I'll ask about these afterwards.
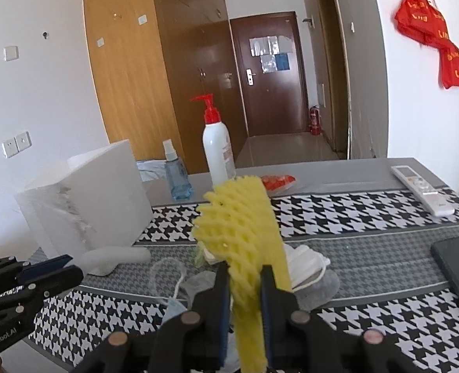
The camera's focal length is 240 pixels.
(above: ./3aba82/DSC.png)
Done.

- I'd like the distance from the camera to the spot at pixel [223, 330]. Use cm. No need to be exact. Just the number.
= 7
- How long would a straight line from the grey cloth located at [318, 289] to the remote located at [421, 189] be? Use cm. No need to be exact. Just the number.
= 29
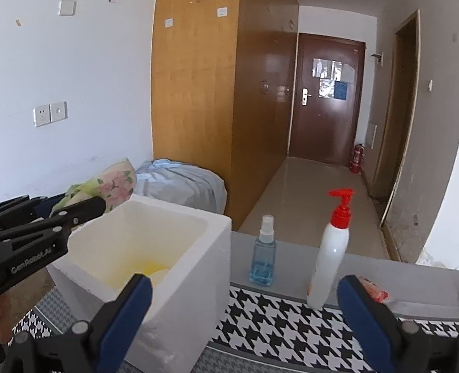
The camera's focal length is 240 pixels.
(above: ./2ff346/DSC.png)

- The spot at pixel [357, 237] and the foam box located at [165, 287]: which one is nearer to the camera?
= foam box located at [165, 287]
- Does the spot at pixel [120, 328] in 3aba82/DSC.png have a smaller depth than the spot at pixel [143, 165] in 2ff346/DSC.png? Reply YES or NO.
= YES
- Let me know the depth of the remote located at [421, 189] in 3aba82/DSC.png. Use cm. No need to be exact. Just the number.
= 32
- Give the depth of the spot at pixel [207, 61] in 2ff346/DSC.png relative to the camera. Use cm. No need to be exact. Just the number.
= 124
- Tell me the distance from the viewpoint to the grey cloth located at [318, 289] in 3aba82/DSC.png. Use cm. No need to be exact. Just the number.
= 21
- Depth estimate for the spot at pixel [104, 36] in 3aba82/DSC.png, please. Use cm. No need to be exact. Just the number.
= 124
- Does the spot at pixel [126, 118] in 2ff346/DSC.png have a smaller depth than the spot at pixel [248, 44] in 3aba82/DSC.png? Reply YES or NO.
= YES
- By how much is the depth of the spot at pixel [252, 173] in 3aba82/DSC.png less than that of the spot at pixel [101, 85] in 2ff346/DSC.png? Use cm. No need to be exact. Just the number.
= 51
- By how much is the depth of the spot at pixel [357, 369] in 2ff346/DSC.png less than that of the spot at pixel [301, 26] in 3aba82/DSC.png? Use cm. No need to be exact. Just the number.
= 275
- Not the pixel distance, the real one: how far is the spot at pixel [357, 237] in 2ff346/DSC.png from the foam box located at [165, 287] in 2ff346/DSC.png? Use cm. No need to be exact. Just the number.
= 195
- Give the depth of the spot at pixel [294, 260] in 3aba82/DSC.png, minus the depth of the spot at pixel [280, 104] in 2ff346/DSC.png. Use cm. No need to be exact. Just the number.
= -234
